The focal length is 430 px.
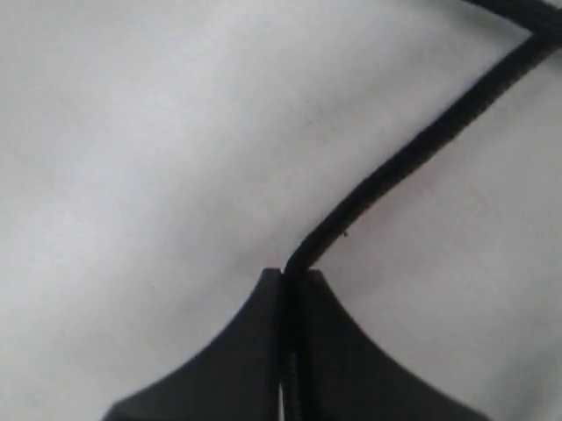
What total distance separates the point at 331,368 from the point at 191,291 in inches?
2.98

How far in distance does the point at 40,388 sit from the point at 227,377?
4.76 inches

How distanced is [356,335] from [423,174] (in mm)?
55

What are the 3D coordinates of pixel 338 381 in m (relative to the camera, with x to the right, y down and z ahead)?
(0.009, 0.028, 0.066)

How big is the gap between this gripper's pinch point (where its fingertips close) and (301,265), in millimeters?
16

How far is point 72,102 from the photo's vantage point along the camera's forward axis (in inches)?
4.81

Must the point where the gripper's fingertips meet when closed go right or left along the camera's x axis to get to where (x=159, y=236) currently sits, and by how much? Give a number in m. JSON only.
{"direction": "left", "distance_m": 0.038}

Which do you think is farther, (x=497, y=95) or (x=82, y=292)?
(x=82, y=292)

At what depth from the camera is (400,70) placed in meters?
0.11

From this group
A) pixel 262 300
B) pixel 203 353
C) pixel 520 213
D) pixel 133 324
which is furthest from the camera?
pixel 133 324

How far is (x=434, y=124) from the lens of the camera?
11.6cm

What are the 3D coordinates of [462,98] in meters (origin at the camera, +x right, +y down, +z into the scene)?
(0.047, -0.025, 0.113)

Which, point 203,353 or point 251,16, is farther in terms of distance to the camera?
point 251,16

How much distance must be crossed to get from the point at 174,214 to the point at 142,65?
0.04m

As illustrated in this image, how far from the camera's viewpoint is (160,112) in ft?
0.40

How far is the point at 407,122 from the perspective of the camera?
116 millimetres

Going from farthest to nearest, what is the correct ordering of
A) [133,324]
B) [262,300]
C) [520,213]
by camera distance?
[133,324], [520,213], [262,300]

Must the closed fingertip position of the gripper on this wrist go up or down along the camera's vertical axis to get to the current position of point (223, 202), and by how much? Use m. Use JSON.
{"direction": "up", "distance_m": 0.031}

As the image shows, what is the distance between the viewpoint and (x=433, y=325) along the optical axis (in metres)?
0.13

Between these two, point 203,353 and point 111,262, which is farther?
point 111,262

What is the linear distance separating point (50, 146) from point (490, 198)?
12.6 cm

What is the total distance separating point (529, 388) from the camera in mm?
137

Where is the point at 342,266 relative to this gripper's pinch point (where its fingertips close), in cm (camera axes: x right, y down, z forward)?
(1.7, -1.2, 1.0)

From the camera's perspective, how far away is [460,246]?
4.94 inches

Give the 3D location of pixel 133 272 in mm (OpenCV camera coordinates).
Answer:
(-46, 25, 136)

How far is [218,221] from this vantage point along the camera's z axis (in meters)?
0.13
